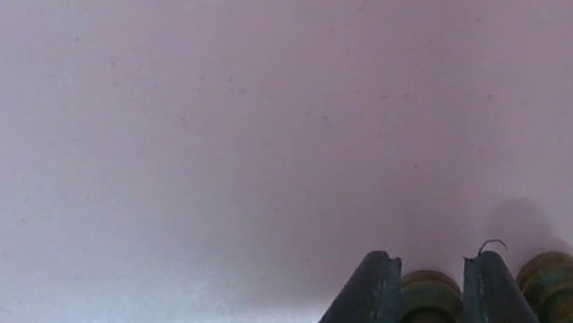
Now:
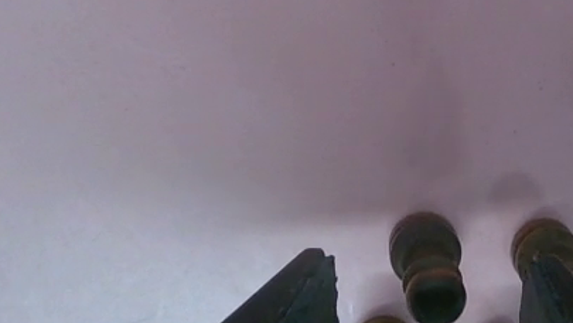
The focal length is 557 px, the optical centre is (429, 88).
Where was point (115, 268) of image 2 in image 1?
out of view
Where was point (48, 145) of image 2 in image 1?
out of view
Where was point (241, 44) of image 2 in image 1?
[82, 273]
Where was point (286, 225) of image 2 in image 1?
out of view
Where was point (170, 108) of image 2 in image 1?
out of view
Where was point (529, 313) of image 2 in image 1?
on the gripper
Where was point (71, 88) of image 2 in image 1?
out of view
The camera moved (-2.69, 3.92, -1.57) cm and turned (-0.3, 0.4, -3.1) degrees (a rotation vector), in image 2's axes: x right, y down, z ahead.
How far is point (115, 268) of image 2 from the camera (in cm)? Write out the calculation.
Match in image 1: out of view, so can't triangulate
Depth: about 12.1 cm
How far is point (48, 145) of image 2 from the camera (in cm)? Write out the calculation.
Match in image 1: out of view, so can't triangulate
Depth: about 11.6 cm
